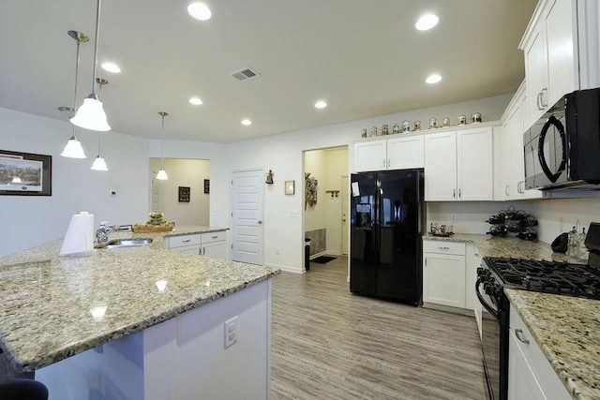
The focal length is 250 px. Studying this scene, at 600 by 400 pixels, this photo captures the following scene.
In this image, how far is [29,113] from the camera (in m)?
3.90

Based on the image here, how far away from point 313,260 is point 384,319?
317cm

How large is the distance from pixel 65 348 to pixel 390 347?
2.40 meters

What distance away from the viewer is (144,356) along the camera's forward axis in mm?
782

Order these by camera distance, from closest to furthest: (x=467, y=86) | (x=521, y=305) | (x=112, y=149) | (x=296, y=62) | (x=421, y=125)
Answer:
1. (x=521, y=305)
2. (x=296, y=62)
3. (x=467, y=86)
4. (x=421, y=125)
5. (x=112, y=149)

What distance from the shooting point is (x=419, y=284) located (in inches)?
126

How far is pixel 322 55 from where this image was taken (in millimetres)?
2373

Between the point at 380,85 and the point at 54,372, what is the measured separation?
3.48 meters

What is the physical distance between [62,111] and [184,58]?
2775 millimetres

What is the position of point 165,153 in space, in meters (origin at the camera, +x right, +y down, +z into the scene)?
(-2.99, -1.04, 5.64)

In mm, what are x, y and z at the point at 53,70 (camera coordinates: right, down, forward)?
(-2568, -1350, 2645)

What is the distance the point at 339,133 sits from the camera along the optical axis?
4438mm

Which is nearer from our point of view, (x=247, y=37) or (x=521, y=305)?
(x=521, y=305)

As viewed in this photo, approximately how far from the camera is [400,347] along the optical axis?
2.30 metres

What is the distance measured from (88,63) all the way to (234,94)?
145 cm

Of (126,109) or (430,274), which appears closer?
(430,274)

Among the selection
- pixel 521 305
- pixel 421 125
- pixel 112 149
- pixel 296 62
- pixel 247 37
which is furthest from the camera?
pixel 112 149

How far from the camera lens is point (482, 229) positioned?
3.37 metres

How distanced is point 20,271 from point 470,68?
12.7 ft

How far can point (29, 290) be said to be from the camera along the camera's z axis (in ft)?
3.39

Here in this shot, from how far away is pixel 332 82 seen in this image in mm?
2920

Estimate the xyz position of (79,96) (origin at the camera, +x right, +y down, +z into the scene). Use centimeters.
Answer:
(-287, -135, 330)

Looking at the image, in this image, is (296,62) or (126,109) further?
(126,109)
